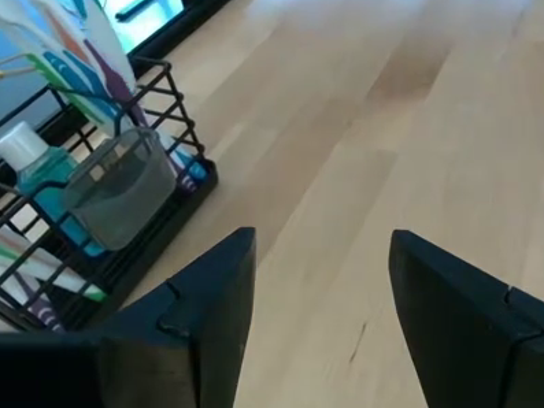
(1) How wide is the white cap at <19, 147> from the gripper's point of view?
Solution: 0.02 meters.
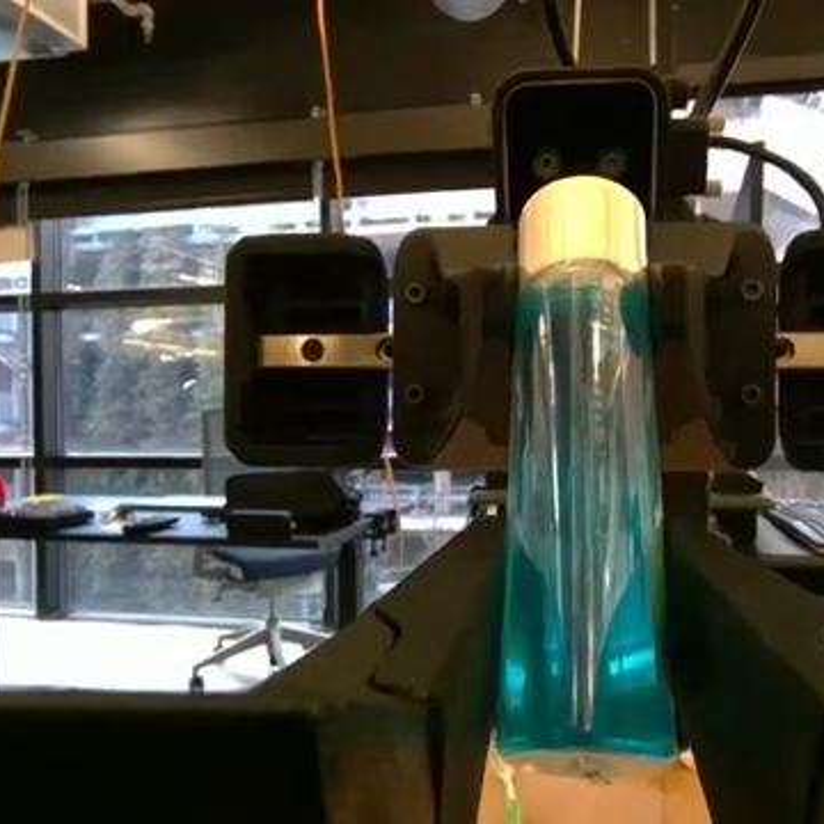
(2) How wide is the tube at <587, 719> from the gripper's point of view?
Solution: 0.02 meters.
